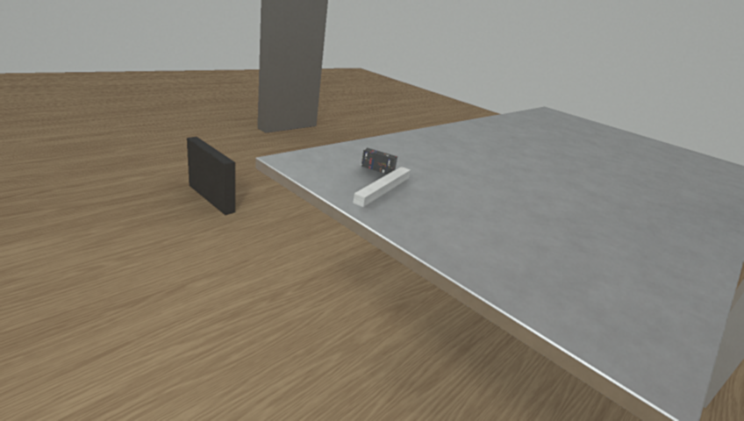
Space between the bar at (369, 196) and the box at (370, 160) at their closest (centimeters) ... 1.3
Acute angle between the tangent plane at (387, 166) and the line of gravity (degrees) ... 0
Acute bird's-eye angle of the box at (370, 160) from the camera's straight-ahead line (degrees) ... 71
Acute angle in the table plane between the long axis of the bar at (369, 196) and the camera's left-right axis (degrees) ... 60
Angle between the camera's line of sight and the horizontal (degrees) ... 27
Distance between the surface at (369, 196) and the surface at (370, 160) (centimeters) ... 19.5
